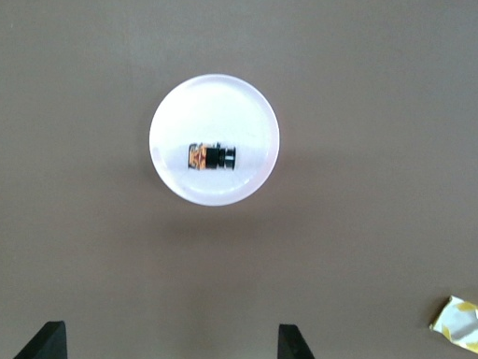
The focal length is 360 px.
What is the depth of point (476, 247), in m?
0.569
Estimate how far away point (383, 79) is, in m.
0.500
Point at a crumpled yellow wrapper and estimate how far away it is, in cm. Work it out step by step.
Position in the image: (465, 324)
Opposite edges: (460, 346), (477, 306)
Span in the image = sqrt((477 - 460)^2 + (346 - 306)^2) = 43 px
Actual span: about 7.3 cm
Distance = focal length * actual span / span in the image = 360 * 7.3 / 43 = 61.1 cm
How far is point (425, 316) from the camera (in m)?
0.607
